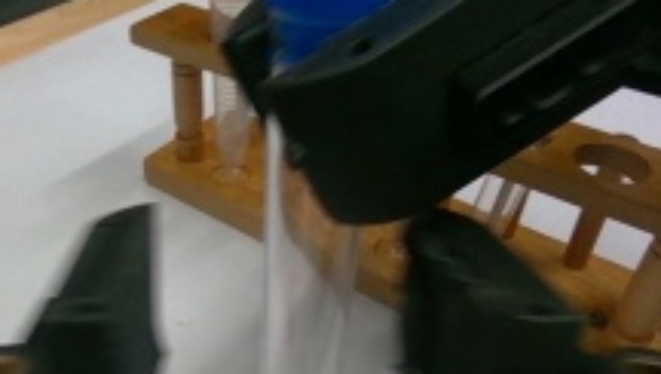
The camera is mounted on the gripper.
From the look of it, the spot at pixel (353, 344) is 263 millimeters from the camera.
The estimated depth of the spot at pixel (573, 19) from the camera is 83 millimeters.
The depth at the spot at pixel (328, 47) is 80 millimeters.
Checking the spot at pixel (613, 7) against the spot at pixel (365, 286), the one with less depth is the spot at pixel (613, 7).
